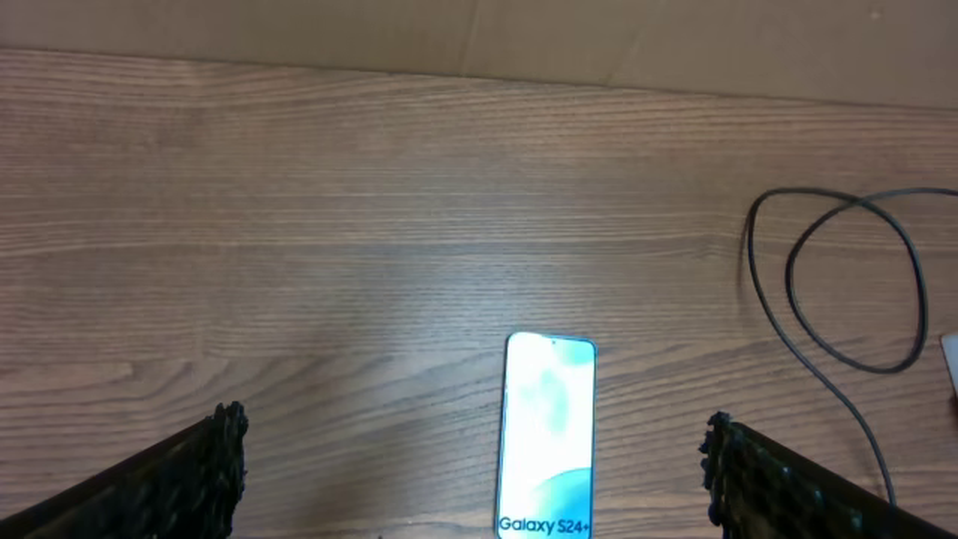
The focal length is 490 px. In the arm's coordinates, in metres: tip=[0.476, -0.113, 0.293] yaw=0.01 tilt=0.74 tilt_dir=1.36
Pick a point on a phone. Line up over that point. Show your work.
Phone: pixel (544, 506)
Going straight down, the gripper lands at: (402, 411)
Gap right in the picture: about 0.111 m
Gap up in the picture: about -0.070 m
Picture right, in the arm's axes = (cos(yaw), sin(yaw)) = (cos(0.01), sin(0.01)) = (1.000, 0.010)
Picture up, in the arm's axes = (-sin(yaw), cos(yaw)) = (-0.010, 1.000)
Move = gap right * picture right + gap up * picture up = 0.111 * (1.000, 0.010) + (-0.070) * (-0.010, 1.000) = (0.112, -0.069) m
Target = tip + move = (0.476, -0.113) + (0.112, -0.069) = (0.588, -0.182) m
Distance to move = sqrt(0.112^2 + (-0.069)^2) = 0.132 m
Lined up already (within 0.02 m)? 0.132 >= 0.02, so no
